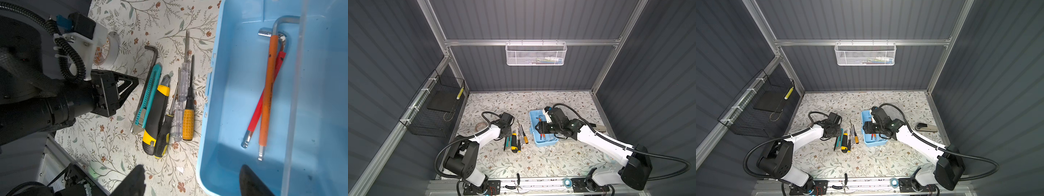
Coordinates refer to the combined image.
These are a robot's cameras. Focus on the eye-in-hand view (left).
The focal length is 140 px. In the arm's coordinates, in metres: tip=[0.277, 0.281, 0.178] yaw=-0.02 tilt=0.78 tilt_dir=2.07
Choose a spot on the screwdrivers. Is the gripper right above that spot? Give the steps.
Screwdrivers: at (184, 84)
Spot straight below the gripper: (232, 142)
Offset right in the image ≈ -0.089 m
Offset up in the image ≈ 0.104 m
Image right, in the arm's axes = (cos(yaw), sin(yaw)) = (cos(-0.02), sin(-0.02)) = (1.000, -0.020)
Image up, in the arm's axes = (-sin(yaw), cos(yaw)) = (0.020, 1.000)
Move = offset right * image right + offset up * image up = -0.089 * (1.000, -0.020) + 0.104 * (0.020, 1.000) = (-0.087, 0.106) m
New position = tip + move = (0.277, 0.281) + (-0.087, 0.106) = (0.190, 0.387) m
Length of the move = sqrt((-0.087)^2 + 0.106^2) = 0.137 m
Lined up (within 0.02 m)? 0.137 >= 0.02, so no
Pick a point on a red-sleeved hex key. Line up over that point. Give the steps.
Red-sleeved hex key: at (258, 112)
Spot straight below the gripper: (232, 142)
Offset right in the image ≈ 0.045 m
Offset up in the image ≈ 0.047 m
Image right, in the arm's axes = (cos(yaw), sin(yaw)) = (cos(-0.02), sin(-0.02)) = (1.000, -0.020)
Image up, in the arm's axes = (-sin(yaw), cos(yaw)) = (0.020, 1.000)
Move = offset right * image right + offset up * image up = 0.045 * (1.000, -0.020) + 0.047 * (0.020, 1.000) = (0.046, 0.046) m
New position = tip + move = (0.277, 0.281) + (0.046, 0.046) = (0.323, 0.327) m
Length of the move = sqrt(0.046^2 + 0.046^2) = 0.065 m
Lined up to begin with (within 0.02 m)? 0.065 >= 0.02, so no
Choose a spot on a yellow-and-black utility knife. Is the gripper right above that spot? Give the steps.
Yellow-and-black utility knife: at (155, 114)
Spot straight below the gripper: (232, 142)
Offset right in the image ≈ -0.161 m
Offset up in the image ≈ 0.049 m
Image right, in the arm's axes = (cos(yaw), sin(yaw)) = (cos(-0.02), sin(-0.02)) = (1.000, -0.020)
Image up, in the arm's axes = (-sin(yaw), cos(yaw)) = (0.020, 1.000)
Move = offset right * image right + offset up * image up = -0.161 * (1.000, -0.020) + 0.049 * (0.020, 1.000) = (-0.160, 0.052) m
New position = tip + move = (0.277, 0.281) + (-0.160, 0.052) = (0.117, 0.333) m
Length of the move = sqrt((-0.160)^2 + 0.052^2) = 0.168 m
Lined up (within 0.02 m)? 0.168 >= 0.02, so no
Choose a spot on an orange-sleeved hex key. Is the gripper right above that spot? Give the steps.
Orange-sleeved hex key: at (268, 92)
Spot straight below the gripper: (232, 142)
Offset right in the image ≈ 0.061 m
Offset up in the image ≈ 0.073 m
Image right, in the arm's axes = (cos(yaw), sin(yaw)) = (cos(-0.02), sin(-0.02)) = (1.000, -0.020)
Image up, in the arm's axes = (-sin(yaw), cos(yaw)) = (0.020, 1.000)
Move = offset right * image right + offset up * image up = 0.061 * (1.000, -0.020) + 0.073 * (0.020, 1.000) = (0.062, 0.072) m
New position = tip + move = (0.277, 0.281) + (0.062, 0.072) = (0.339, 0.353) m
Length of the move = sqrt(0.062^2 + 0.072^2) = 0.095 m
Lined up (within 0.02 m)? 0.095 >= 0.02, so no
